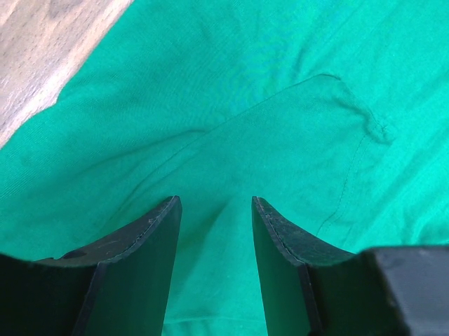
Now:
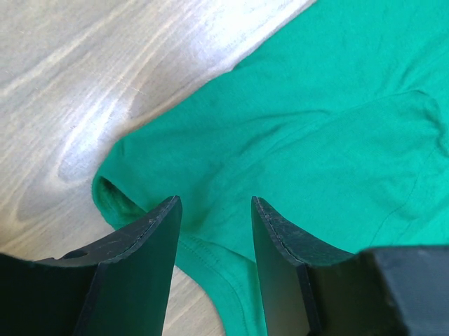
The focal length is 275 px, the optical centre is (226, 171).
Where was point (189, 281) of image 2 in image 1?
out of view
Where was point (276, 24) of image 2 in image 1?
[99, 28]
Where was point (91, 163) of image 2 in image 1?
out of view
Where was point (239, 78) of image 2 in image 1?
[65, 113]
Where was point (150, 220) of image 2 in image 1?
on the gripper
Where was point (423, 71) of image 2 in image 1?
[325, 48]
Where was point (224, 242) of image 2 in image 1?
hidden
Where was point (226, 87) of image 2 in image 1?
[51, 128]
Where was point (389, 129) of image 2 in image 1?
[296, 129]
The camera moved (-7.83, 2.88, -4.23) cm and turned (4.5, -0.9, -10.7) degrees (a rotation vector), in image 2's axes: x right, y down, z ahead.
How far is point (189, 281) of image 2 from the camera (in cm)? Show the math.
In image 1: out of view, so can't triangulate
Estimated depth ≈ 20.4 cm
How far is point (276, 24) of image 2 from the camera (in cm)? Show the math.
In image 1: (99, 28)
Lens distortion: small
Corrected for the turn = (99, 28) rotated by (-4.5, 0.9, 10.7) degrees = (134, 36)
Disparity in x = 134 - 276 = -142 px
Pixels from centre = 134 - 226 = -92 px
Depth = (focal length * move right - pixels from centre * move ahead) / disparity = (275 * (-7.83) - (-92) * (-4.23)) / (-142) = (-2153.25 - 389.16) / (-142) = -2542.41 / (-142) = 17.9 cm
